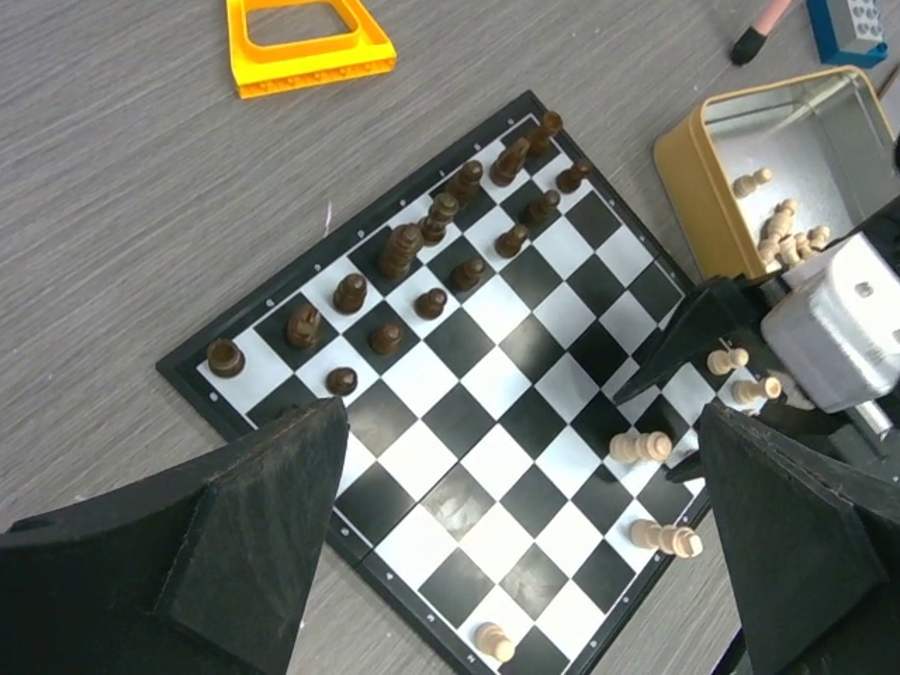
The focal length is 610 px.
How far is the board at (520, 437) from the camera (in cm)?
36.1
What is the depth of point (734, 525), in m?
0.12
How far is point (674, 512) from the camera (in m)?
0.39
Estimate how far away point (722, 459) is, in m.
0.13
